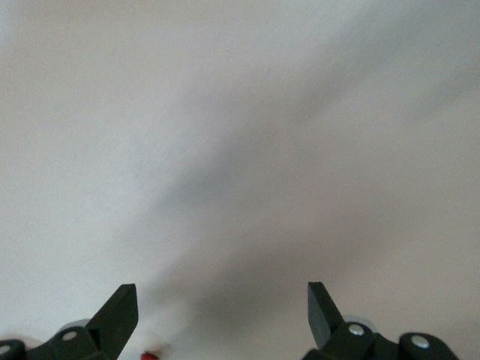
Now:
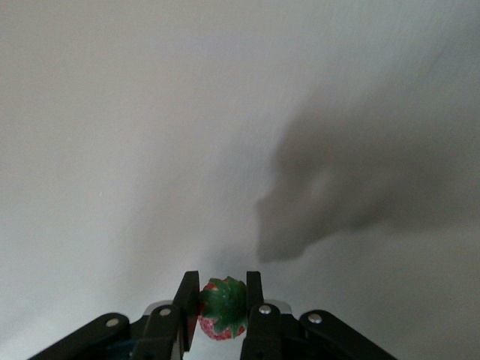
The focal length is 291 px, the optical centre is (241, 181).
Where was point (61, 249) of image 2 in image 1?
[22, 260]
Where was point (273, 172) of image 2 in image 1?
[176, 250]
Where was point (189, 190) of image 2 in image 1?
[131, 247]
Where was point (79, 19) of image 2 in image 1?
[80, 159]
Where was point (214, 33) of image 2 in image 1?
[158, 193]
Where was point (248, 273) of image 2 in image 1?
on the gripper
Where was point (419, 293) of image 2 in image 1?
[230, 302]
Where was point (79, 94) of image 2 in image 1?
[69, 188]
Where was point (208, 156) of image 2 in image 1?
[145, 236]
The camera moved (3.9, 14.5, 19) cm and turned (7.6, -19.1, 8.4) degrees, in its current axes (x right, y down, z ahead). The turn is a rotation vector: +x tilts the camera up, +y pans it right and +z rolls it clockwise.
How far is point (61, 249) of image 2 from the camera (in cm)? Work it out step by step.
Match in image 1: (22, 260)
Lens distortion: small
Without the rotation = (22, 260) rotated by (-7.6, 19.1, -8.4) degrees = (155, 308)
Shift in x = 155 − 61 = 94 px
Pixels from centre = 155 − 241 = -86 px
Depth = (focal length × move right − pixels from centre × move ahead) / shift = (291 × 3.9 − (-86) × 19) / 94 = (1134.9 − (-1634)) / 94 = 2768.9 / 94 = 29.5 cm
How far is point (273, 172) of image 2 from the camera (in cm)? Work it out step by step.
Match in image 1: (176, 250)
Lens distortion: small
Without the rotation = (176, 250) rotated by (-7.6, 19.1, -8.4) degrees = (287, 293)
Shift in y = 293 − 172 = 121 px
Pixels from centre = 293 − 181 = 112 px
Depth = (focal length × move down − pixels from centre × move ahead) / shift = (291 × 14.5 − 112 × 19) / 121 = (4219.5 − 2128) / 121 = 2091.5 / 121 = 17.3 cm
